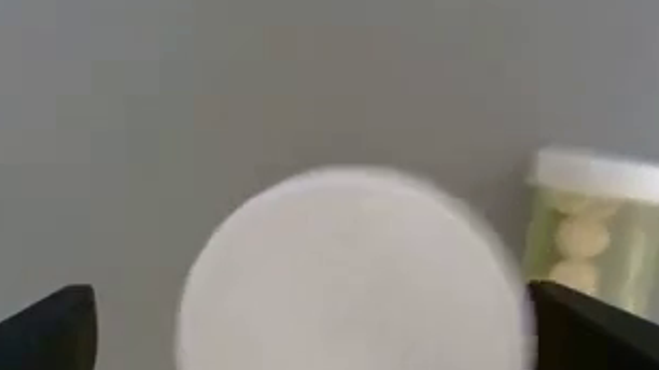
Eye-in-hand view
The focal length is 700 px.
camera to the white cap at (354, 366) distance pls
~8.5 centimetres.
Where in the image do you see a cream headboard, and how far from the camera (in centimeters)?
Not in frame.
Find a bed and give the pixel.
Not in frame.
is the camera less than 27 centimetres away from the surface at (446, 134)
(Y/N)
Y.
